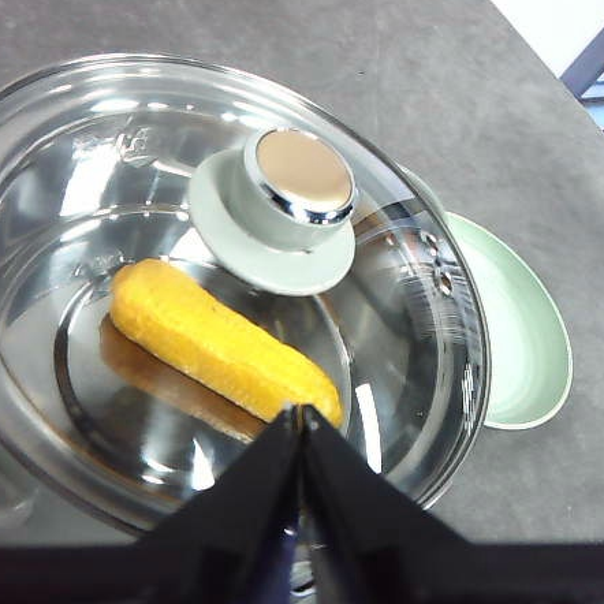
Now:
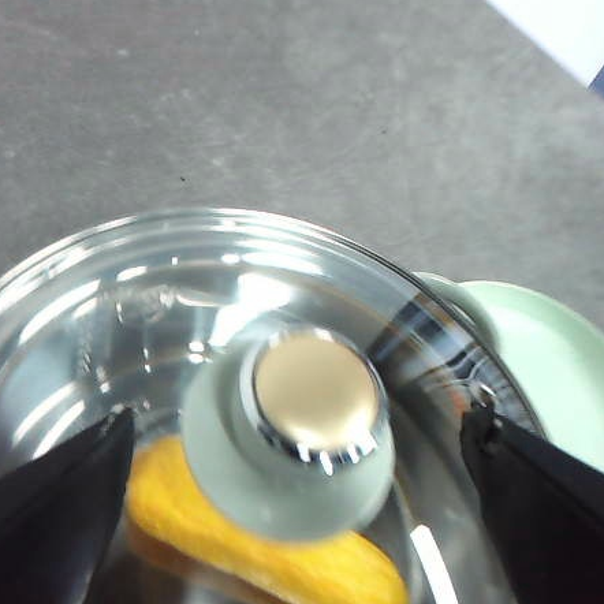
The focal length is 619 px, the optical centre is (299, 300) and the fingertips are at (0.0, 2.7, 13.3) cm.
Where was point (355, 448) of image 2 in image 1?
[332, 215]
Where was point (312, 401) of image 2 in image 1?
[301, 177]
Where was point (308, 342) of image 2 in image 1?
[301, 137]
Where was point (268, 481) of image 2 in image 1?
[254, 241]
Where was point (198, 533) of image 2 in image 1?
[173, 330]
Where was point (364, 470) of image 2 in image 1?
[329, 248]
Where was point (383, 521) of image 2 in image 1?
[325, 356]
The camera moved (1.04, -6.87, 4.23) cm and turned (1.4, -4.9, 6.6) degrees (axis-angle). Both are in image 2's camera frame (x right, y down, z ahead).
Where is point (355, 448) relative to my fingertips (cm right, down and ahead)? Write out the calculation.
Match in image 1: (332, 215)
Lens distortion: small
With the camera's turn undone = (332, 215) rotated by (-1.4, 4.9, -6.6) degrees = (376, 223)
Parallax in y = 223 - 448 = -225 px
Pixels from centre = 223 - 300 = -77 px
Depth = (focal length × move down - pixels from centre × move ahead) / parallax = (619 × (-6.87) - (-77) × 4.23) / (-225) = (-4252.53 - (-325.71)) / (-225) = -3926.82 / (-225) = 17.5 cm
Right of the camera = (x - centre x) × depth / focal length = (355 - 299) × 17.5 / 619 = 1.6 cm
Down from the camera = (y - centre y) × depth / focal length = (448 - 300) × 17.5 / 619 = 4.2 cm
Offset = (right, down, depth) - fingertips = (1.6, 4.2, 17.5) - (0.0, 2.7, 13.3) = (1.6, 1.5, 4.2) cm
If I closed now, would that point be between the fingertips? no
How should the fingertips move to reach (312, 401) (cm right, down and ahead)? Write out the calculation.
Match in image 1: (301, 177)
Lens distortion: small
With the camera's turn undone = (301, 177) rotated by (-1.4, 4.9, -6.6) degrees = (341, 190)
Parallax in y = 190 - 401 = -211 px
Pixels from centre = 190 - 300 = -110 px
Depth = (focal length × move down - pixels from centre × move ahead) / parallax = (619 × (-6.87) - (-110) × 4.23) / (-211) = (-4252.53 - (-465.3)) / (-211) = -3787.23 / (-211) = 17.9 cm
Right of the camera = (x - centre x) × depth / focal length = (312 - 299) × 17.9 / 619 = 0.4 cm
Down from the camera = (y - centre y) × depth / focal length = (401 - 300) × 17.9 / 619 = 2.9 cm
Offset = (right, down, depth) - fingertips = (0.4, 2.9, 17.9) - (0.0, 2.7, 13.3) = (0.4, 0.2, 4.6) cm
If I closed now, would that point be between the fingertips? no
